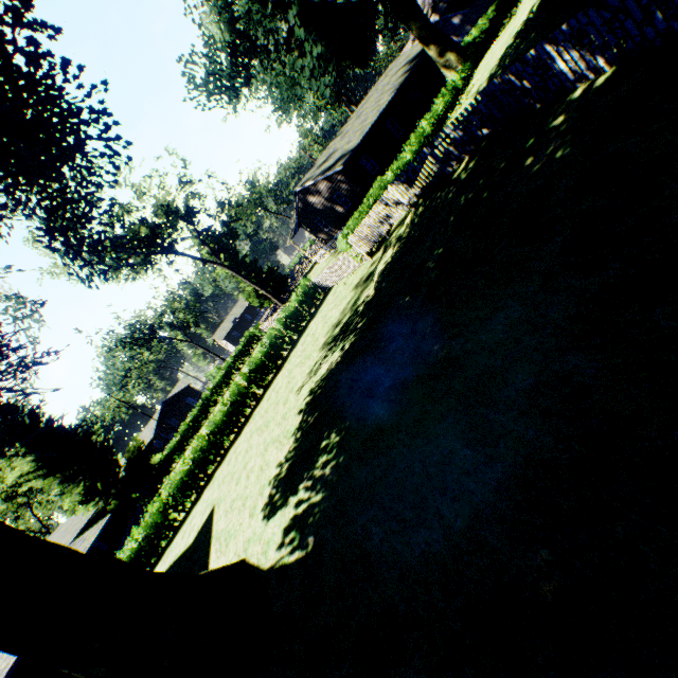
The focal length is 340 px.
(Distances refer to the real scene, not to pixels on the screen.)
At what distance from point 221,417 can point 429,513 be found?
18.9 metres

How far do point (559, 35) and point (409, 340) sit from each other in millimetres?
7014

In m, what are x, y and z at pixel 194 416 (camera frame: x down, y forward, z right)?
(10.06, 43.78, -18.68)

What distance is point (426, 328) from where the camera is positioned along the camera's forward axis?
8539 mm

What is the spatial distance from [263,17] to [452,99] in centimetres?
1220

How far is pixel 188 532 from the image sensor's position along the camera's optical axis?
1712cm

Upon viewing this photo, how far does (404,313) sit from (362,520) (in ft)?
19.1

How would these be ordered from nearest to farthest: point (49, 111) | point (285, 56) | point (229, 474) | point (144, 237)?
point (49, 111) < point (229, 474) < point (285, 56) < point (144, 237)

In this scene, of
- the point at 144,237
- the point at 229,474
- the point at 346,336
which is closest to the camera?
the point at 346,336

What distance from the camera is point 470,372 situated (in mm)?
6422

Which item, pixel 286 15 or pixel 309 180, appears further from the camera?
pixel 309 180

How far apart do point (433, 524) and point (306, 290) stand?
2096cm

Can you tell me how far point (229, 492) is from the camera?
50.0 ft

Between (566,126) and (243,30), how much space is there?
23.0m

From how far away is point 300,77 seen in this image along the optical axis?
25703 mm

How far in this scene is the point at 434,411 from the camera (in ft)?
21.7

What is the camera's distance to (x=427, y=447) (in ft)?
20.3

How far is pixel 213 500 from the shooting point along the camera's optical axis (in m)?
16.7

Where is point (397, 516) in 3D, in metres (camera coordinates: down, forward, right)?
(3.02, 5.78, 1.00)

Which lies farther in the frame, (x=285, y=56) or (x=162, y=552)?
(x=285, y=56)

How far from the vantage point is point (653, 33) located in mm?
5609

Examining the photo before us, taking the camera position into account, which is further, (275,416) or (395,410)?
(275,416)

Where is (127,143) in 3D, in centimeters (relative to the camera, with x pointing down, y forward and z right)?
(-632, 1097, -684)
